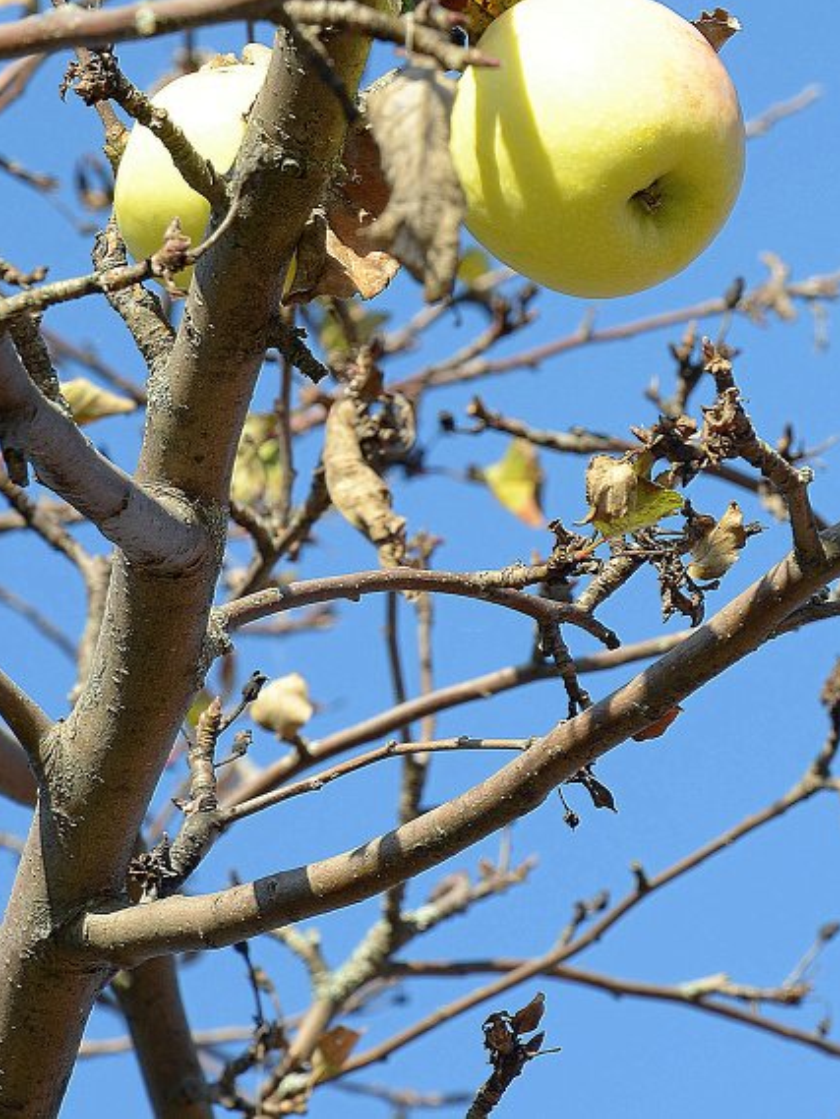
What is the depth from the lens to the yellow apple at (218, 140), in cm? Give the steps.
Edges: (261, 45), (170, 287)
Actual span across the line of sight ≈ 5.9 cm
Span in pixels = √((261 − 170)² + (287 − 45)²) = 259 px
Focal length ≈ 6040 px
Distance from the camera = focal length × actual span / span in pixels = 6040 × 5.9 / 259 = 137.6 cm
